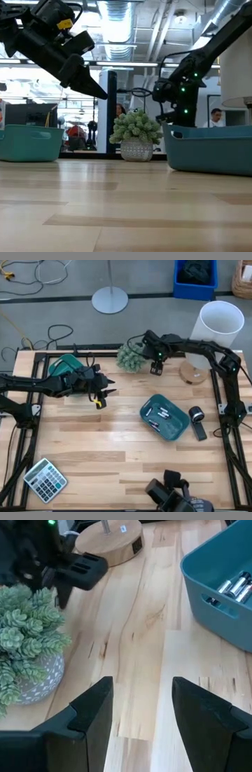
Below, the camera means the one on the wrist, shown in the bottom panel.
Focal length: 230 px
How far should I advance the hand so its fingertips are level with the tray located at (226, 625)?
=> Approximately 14.8 cm.
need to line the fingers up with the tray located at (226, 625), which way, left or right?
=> right
